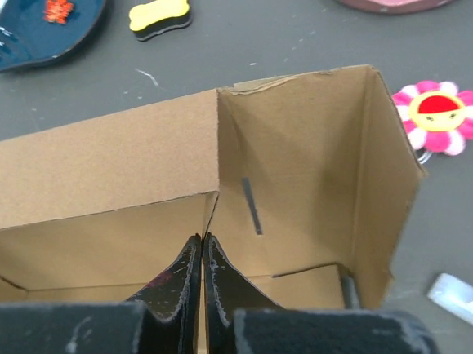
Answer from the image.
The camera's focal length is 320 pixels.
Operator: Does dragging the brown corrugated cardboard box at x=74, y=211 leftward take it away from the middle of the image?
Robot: yes
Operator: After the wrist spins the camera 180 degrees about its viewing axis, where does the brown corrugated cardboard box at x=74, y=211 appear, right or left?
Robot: right
